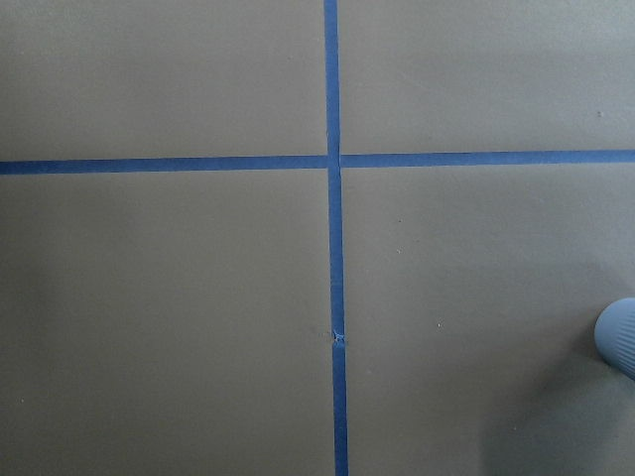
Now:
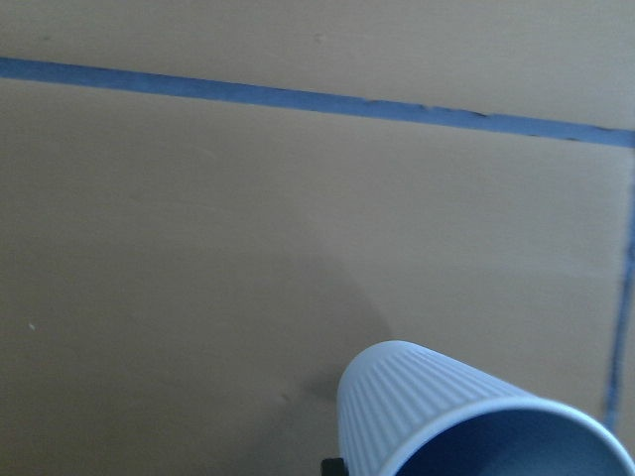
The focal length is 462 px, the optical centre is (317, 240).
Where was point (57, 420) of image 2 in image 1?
[458, 387]
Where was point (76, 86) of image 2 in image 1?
[451, 166]
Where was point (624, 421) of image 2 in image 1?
out of view
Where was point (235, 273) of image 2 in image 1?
[563, 276]
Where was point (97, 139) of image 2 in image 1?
[467, 198]
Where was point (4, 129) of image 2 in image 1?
[410, 199]
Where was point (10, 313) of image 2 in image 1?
[423, 318]
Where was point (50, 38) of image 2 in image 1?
[432, 138]
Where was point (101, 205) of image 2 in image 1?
[473, 241]
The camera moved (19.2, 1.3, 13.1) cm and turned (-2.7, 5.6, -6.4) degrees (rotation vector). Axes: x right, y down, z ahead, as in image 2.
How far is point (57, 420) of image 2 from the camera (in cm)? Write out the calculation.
In image 1: (458, 387)
Lens distortion: small
Corrected for the turn = (458, 387) rotated by (2.7, -5.6, 6.4) degrees = (393, 372)
Parallax in x = 393 - 57 = 336 px
Pixels from centre = 393 - 317 = 76 px
Depth = (focal length * move right - pixels from centre * move ahead) / parallax = (462 * 19.2 - 76 * 13.1) / 336 = (8870.4 - 995.6) / 336 = 7874.8 / 336 = 23.4 cm
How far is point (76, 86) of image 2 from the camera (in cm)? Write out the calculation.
In image 1: (451, 166)
Lens distortion: small
Corrected for the turn = (451, 166) rotated by (2.7, -5.6, 6.4) degrees = (413, 158)
Parallax in x = 413 - 76 = 337 px
Pixels from centre = 413 - 317 = 96 px
Depth = (focal length * move right - pixels from centre * move ahead) / parallax = (462 * 19.2 - 96 * 13.1) / 337 = (8870.4 - 1257.6) / 337 = 7612.8 / 337 = 22.6 cm
